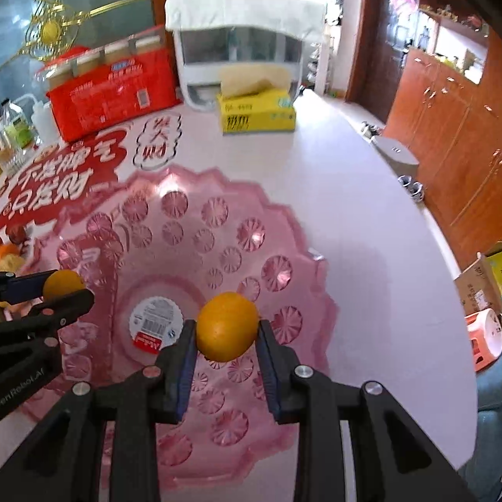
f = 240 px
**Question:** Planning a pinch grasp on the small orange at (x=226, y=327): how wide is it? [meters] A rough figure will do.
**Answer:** 0.03 meters

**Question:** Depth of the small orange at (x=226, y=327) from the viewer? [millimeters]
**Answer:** 102 millimeters

